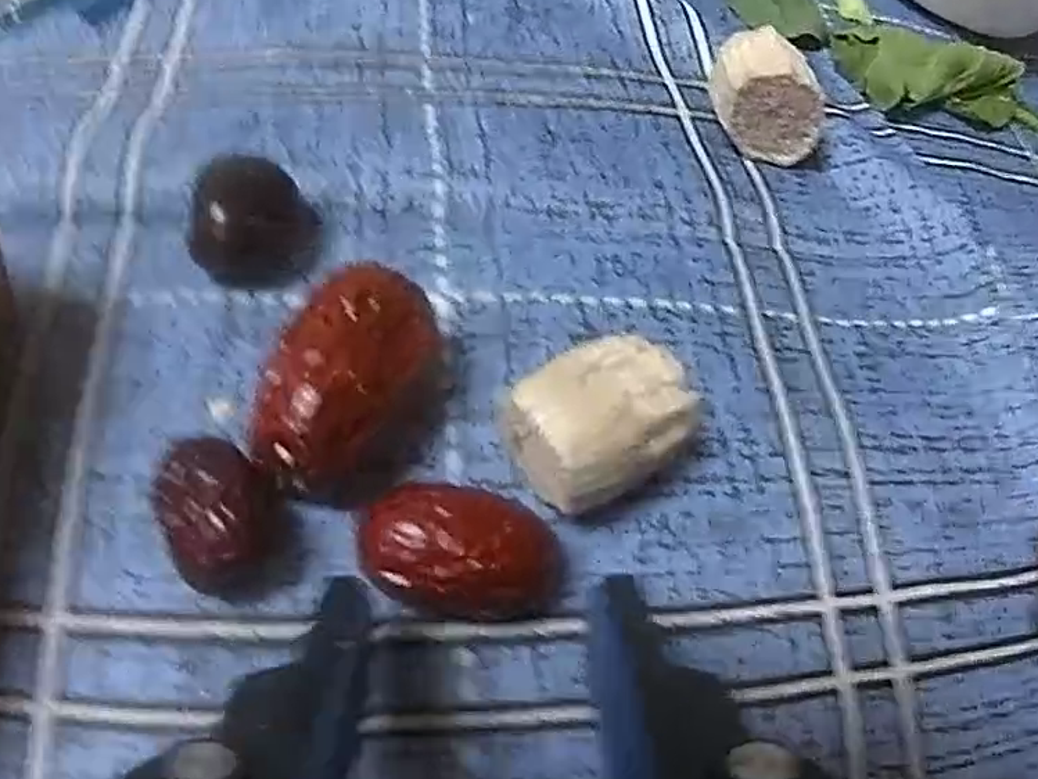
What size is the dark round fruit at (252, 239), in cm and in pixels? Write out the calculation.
Physical span ≈ 2.6 cm
Edge pixels: (252, 157), (252, 284)
Span in the image = 284 − 157 = 127 px
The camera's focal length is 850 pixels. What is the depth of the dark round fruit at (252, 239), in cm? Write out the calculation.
Depth = focal length × physical span / span in the image = 850 × 2.6 / 127 = 17.4 cm
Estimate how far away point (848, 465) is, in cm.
16.7
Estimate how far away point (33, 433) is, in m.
0.14
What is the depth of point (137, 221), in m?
0.17
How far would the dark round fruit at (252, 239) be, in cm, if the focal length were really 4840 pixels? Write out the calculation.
Depth = focal length × physical span / span in the image = 4840 × 2.6 / 127 = 99.1 cm
